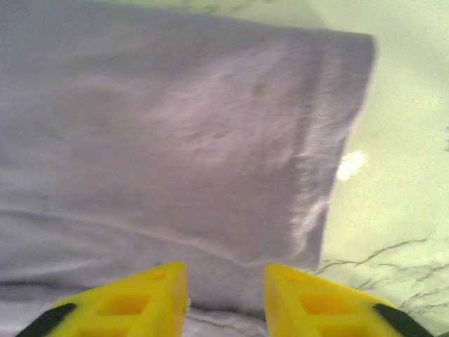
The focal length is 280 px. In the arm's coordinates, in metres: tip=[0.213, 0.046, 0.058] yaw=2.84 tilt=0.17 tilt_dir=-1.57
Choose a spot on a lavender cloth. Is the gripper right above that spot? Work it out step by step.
Lavender cloth: at (167, 136)
Spot straight below the gripper: (231, 215)
Error right in the picture ≈ -0.030 m
Error up in the picture ≈ 0.041 m
Picture right, in the arm's axes = (cos(yaw), sin(yaw)) = (cos(2.84), sin(2.84)) = (-0.955, 0.297)
Picture up, in the arm's axes = (-sin(yaw), cos(yaw)) = (-0.297, -0.955)
Move = error right × picture right + error up × picture up = -0.030 × (-0.955, 0.297) + 0.041 × (-0.297, -0.955) = (0.016, -0.048) m
New position = tip + move = (0.213, 0.046) + (0.016, -0.048) = (0.229, -0.002) m
Length of the move = √(0.016² + (-0.048)²) = 0.051 m
Lined up (within 0.02 m)? 0.051 ≥ 0.02, so no
